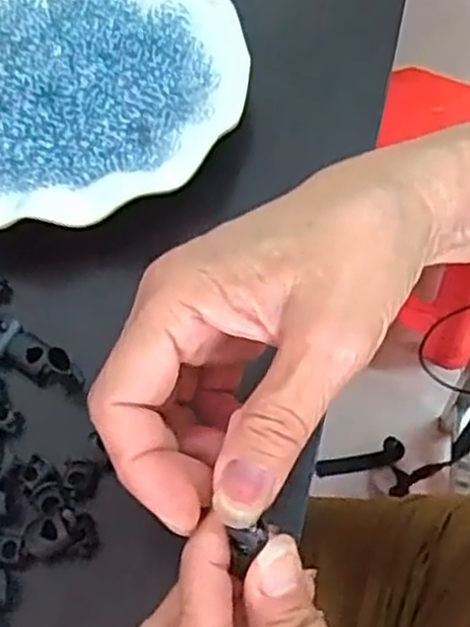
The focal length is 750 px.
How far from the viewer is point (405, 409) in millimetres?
1169

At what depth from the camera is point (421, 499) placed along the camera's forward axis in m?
0.537

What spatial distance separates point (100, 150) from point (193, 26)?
90 millimetres

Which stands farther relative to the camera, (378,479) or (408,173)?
(378,479)

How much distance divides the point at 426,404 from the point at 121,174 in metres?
0.898

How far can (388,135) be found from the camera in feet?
3.324

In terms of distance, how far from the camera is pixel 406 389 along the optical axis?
1.166 meters

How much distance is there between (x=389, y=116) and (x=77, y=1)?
0.674m

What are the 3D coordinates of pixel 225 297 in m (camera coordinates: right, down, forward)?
(-0.003, -0.005, 0.222)

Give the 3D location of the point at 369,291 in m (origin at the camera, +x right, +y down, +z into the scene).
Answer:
(0.038, -0.006, 0.215)

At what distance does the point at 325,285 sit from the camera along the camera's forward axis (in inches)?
8.40

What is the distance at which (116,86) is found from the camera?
385 millimetres

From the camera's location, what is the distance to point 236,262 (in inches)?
8.70

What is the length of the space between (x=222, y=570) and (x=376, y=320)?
0.084 metres

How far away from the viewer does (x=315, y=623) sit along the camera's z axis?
0.685 feet

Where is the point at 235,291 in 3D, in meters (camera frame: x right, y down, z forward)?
(0.000, -0.006, 0.222)

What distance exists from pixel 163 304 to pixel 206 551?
0.073 m

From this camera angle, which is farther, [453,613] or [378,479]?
[378,479]

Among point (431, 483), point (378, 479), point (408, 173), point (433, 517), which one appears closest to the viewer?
point (408, 173)

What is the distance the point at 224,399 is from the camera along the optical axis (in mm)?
279

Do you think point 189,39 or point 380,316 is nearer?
point 380,316

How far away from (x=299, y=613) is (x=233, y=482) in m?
0.041

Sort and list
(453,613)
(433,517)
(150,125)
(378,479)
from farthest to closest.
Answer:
(378,479)
(433,517)
(453,613)
(150,125)
